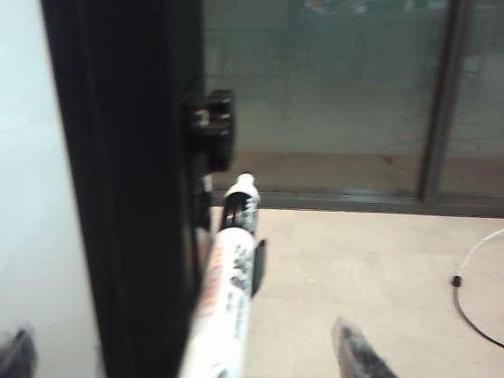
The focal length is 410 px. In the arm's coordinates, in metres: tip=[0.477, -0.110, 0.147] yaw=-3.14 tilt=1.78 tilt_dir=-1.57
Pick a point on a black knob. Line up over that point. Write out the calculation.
Black knob: pixel (214, 129)
Spot straight below the gripper: (186, 357)
Error right in the image ≈ 0.006 m
Error up in the image ≈ 0.021 m
Image right, in the arm's axes = (cos(yaw), sin(yaw)) = (cos(-3.14), sin(-3.14)) = (-1.000, -0.002)
Image up, in the arm's axes = (-sin(yaw), cos(yaw)) = (0.002, -1.000)
Move = error right × image right + error up × image up = 0.006 × (-1.000, -0.002) + 0.021 × (0.002, -1.000) = (-0.006, -0.021) m
Target = tip + move = (0.477, -0.110) + (-0.006, -0.021) = (0.471, -0.131) m
Length of the move = √((-0.006)² + (-0.021)²) = 0.022 m
Lined up before moving (within 0.02 m)? 0.022 ≥ 0.02, so no
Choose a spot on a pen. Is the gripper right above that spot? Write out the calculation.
Pen: pixel (227, 296)
Spot straight below the gripper: (186, 357)
Error right in the image ≈ 0.009 m
Error up in the image ≈ 0.019 m
Image right, in the arm's axes = (cos(yaw), sin(yaw)) = (cos(-3.14), sin(-3.14)) = (-1.000, -0.002)
Image up, in the arm's axes = (-sin(yaw), cos(yaw)) = (0.002, -1.000)
Move = error right × image right + error up × image up = 0.009 × (-1.000, -0.002) + 0.019 × (0.002, -1.000) = (-0.009, -0.019) m
Target = tip + move = (0.477, -0.110) + (-0.009, -0.019) = (0.468, -0.129) m
Length of the move = √((-0.009)² + (-0.019)²) = 0.021 m
Lined up (within 0.02 m)? 0.021 ≥ 0.02, so no
